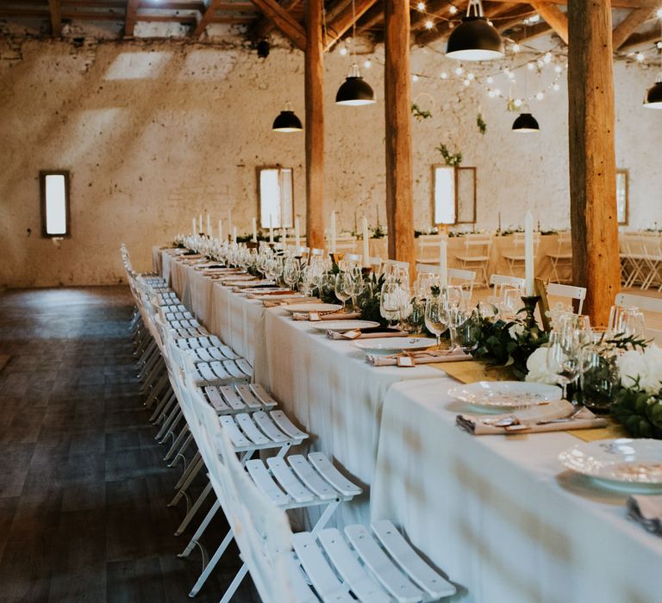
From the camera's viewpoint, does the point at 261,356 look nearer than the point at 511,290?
No

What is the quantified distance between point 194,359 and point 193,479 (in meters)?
0.85

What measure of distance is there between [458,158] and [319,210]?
6.26 metres

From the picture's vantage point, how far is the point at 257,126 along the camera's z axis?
50.3ft

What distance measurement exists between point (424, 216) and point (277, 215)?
3.08 meters

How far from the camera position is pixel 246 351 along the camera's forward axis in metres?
4.75

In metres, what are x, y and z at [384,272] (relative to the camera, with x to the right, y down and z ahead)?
(0.28, -0.15, 4.22)

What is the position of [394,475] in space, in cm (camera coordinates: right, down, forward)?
(19, 52, 239)

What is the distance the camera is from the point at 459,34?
5285 millimetres

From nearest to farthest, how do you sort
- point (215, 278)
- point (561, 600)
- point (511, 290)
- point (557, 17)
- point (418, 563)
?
1. point (561, 600)
2. point (418, 563)
3. point (511, 290)
4. point (215, 278)
5. point (557, 17)

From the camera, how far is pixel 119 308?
1119 cm

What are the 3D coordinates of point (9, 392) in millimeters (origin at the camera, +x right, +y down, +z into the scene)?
(-2501, 706, 6168)

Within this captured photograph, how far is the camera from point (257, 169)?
15406mm

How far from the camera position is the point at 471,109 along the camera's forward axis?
16375mm

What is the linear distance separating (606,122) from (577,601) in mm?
3569

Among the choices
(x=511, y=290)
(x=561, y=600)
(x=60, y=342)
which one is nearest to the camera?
(x=561, y=600)

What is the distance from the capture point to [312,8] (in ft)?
34.9

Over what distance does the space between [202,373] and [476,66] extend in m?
13.7

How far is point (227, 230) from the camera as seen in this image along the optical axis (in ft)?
51.0

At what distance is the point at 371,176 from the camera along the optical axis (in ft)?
52.6

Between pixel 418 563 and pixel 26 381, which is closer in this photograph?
pixel 418 563

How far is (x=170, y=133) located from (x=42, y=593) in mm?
12871

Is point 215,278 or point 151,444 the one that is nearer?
point 151,444
